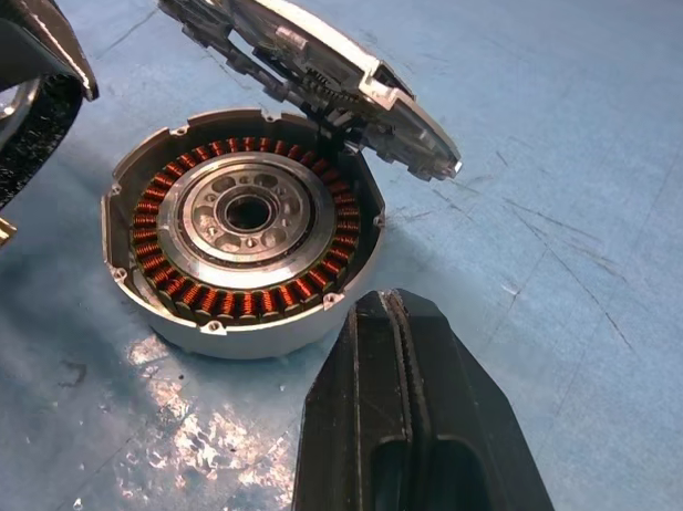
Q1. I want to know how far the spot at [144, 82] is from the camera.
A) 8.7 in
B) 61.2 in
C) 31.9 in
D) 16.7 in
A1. A

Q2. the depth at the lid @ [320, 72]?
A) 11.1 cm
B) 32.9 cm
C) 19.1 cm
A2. A

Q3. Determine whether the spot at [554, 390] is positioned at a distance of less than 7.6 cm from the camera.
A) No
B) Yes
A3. A

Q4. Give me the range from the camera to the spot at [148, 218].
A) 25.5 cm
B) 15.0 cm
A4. B

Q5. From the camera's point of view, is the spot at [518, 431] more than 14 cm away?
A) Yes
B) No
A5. B

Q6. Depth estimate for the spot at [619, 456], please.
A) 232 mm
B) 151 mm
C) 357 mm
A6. B

